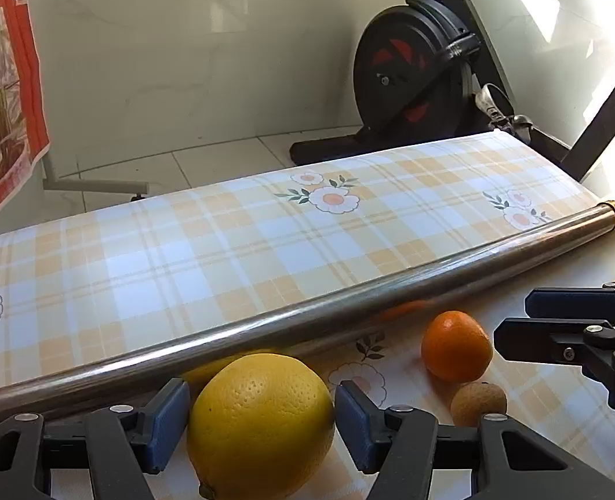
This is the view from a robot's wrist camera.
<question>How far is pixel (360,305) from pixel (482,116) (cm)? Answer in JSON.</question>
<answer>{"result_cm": 75.3}</answer>
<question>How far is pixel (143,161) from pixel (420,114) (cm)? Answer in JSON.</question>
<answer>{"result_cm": 82.6}</answer>
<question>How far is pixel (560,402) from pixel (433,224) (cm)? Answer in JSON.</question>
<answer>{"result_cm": 16.5}</answer>
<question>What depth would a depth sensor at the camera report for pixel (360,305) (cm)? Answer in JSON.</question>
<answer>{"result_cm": 22.0}</answer>
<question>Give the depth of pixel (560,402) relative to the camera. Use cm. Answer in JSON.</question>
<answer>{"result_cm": 21.6}</answer>
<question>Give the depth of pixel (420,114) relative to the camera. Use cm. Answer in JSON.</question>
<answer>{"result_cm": 113.1}</answer>
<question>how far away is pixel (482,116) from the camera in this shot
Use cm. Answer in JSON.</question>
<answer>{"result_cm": 81.8}</answer>
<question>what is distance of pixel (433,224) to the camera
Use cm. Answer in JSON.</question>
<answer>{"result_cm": 32.9}</answer>
